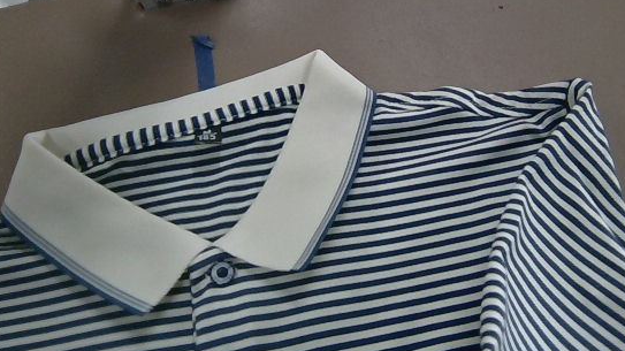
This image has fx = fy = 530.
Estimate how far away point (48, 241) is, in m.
0.256
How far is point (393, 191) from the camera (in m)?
0.272
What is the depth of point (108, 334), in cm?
23.7
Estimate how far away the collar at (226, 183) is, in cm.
25.7
